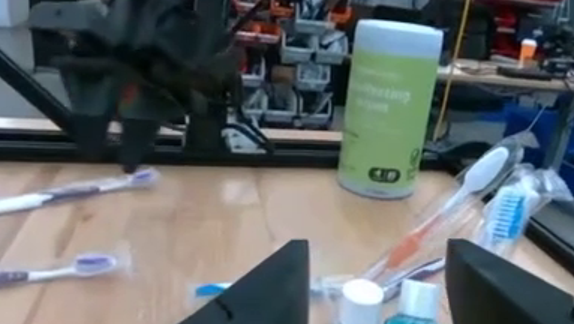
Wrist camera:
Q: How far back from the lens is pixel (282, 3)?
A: Maybe 86.7 inches.
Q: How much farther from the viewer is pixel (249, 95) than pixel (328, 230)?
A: Around 69.3 inches, I think.
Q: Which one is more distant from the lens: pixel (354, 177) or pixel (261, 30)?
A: My answer is pixel (261, 30).
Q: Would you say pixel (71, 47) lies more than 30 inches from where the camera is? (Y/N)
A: N
